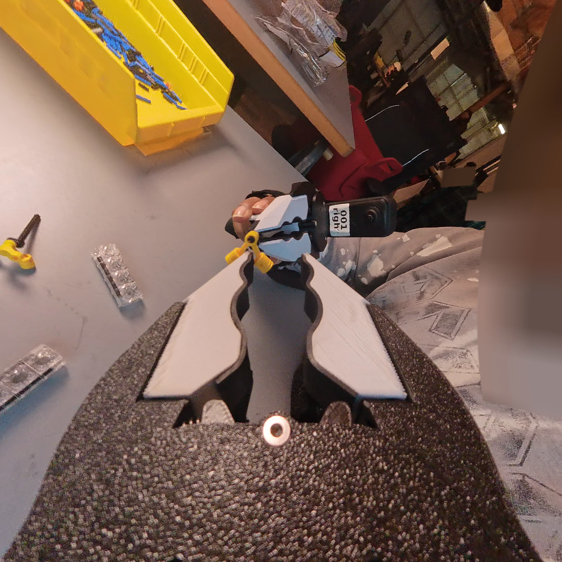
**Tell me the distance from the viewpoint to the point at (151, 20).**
387 millimetres from the camera.

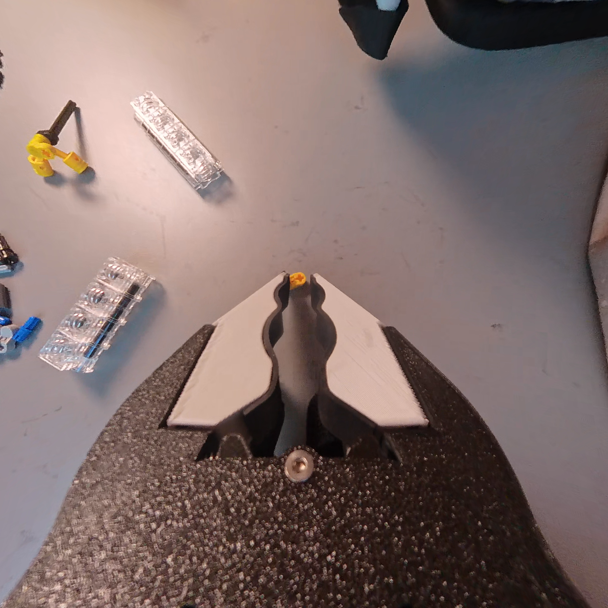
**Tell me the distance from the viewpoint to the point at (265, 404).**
69 millimetres from the camera.

